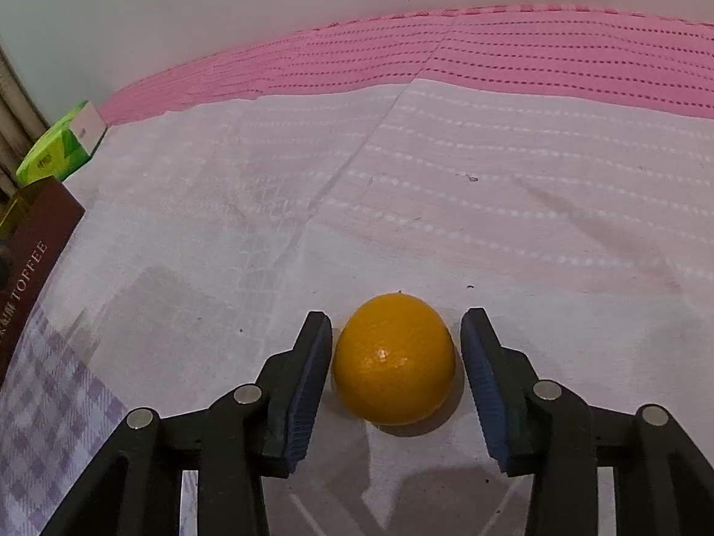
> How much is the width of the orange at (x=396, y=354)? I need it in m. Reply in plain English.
The orange at (x=396, y=354) has a width of 0.03 metres.
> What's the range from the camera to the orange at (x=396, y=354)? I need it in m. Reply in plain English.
The z-distance from the camera to the orange at (x=396, y=354) is 0.09 metres.
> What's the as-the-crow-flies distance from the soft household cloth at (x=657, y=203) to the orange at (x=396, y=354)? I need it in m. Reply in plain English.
The segment joining the soft household cloth at (x=657, y=203) and the orange at (x=396, y=354) has a length of 0.13 metres.
